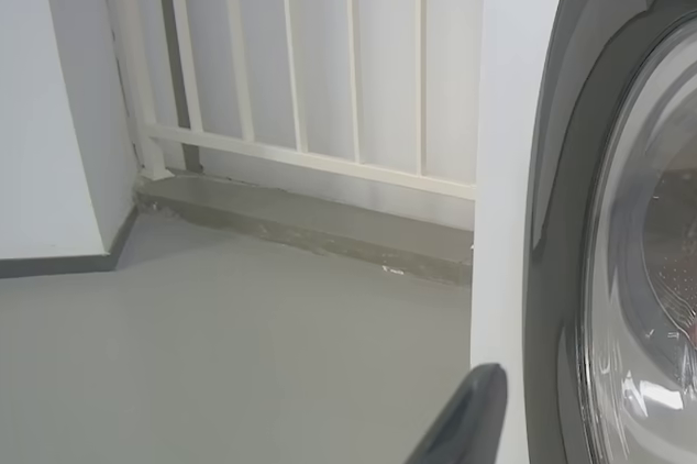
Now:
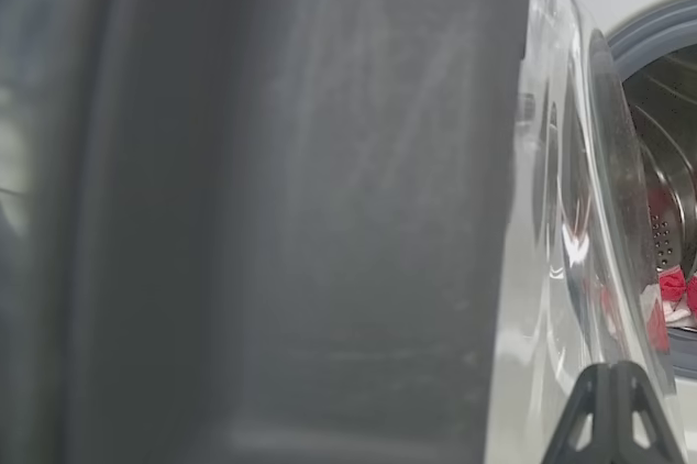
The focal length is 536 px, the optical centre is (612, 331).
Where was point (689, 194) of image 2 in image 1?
out of view
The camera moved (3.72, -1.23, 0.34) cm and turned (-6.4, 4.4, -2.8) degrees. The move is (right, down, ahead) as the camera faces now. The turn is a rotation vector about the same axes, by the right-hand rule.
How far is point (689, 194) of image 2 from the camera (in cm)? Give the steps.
Match in image 1: out of view, so can't triangulate
Estimated depth ≈ 82.1 cm
